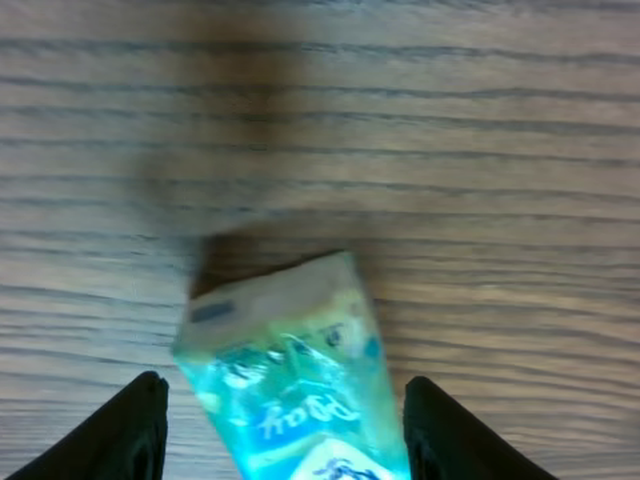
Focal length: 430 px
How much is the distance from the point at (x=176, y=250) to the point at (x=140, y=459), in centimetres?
5.6 cm.
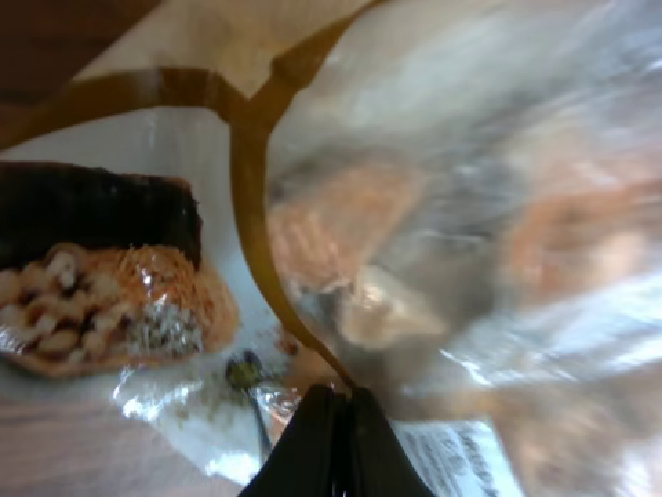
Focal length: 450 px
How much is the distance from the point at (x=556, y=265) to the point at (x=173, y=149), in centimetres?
8.6 cm.
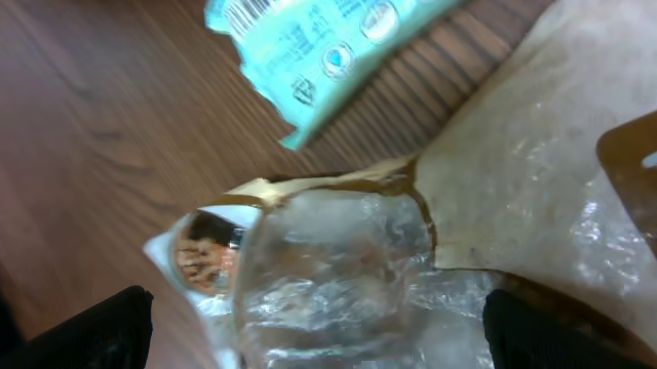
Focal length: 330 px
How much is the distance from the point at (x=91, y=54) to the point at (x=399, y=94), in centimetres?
20.0 cm.
